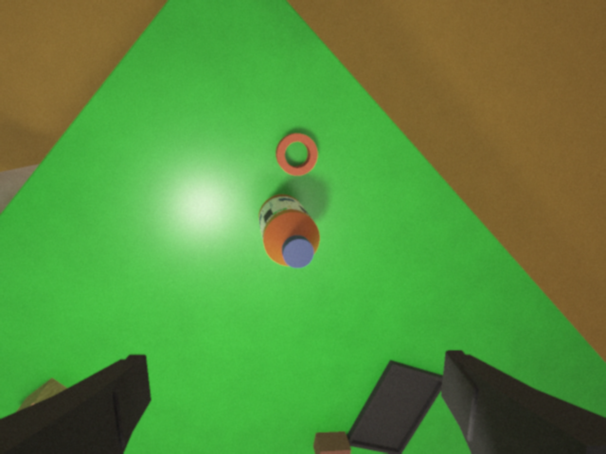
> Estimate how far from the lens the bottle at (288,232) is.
That's 33.3 cm.
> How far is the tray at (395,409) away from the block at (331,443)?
It comes to 12.4 cm.
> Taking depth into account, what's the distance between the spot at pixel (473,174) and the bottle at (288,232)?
About 120.0 cm, straight-line.
